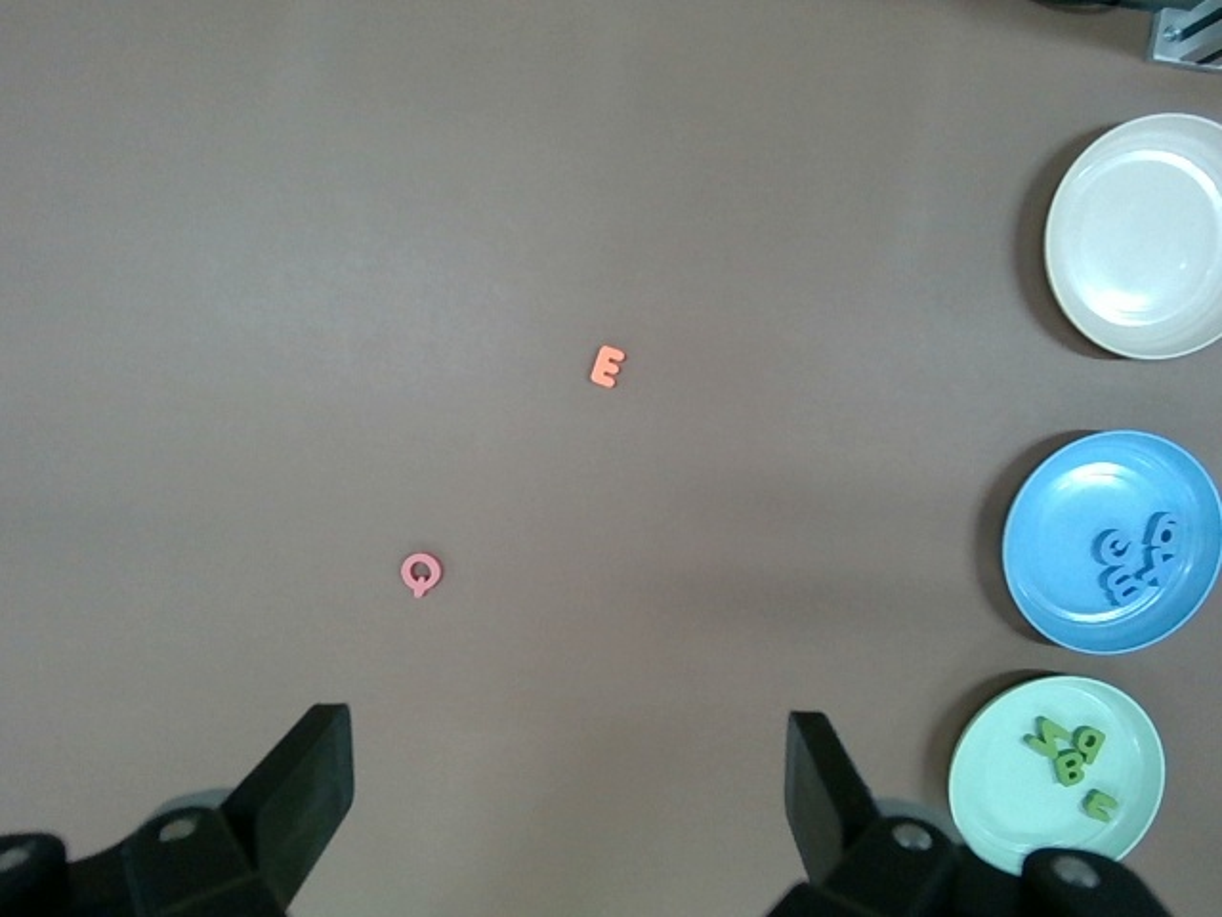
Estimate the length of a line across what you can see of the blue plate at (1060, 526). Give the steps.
Physical size: about 19.6 cm
Edge pixels: (1111, 432), (1111, 654)
Size in the image = 654 - 432 = 222 px
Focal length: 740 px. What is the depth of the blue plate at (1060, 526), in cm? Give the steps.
Depth = focal length * physical size / size in the image = 740 * 19.6 / 222 = 65.3 cm
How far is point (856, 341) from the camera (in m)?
0.634
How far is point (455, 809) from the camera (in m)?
0.664
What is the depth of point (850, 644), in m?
0.662
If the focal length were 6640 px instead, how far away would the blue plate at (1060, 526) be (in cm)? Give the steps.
Depth = focal length * physical size / size in the image = 6640 * 19.6 / 222 = 586.2 cm
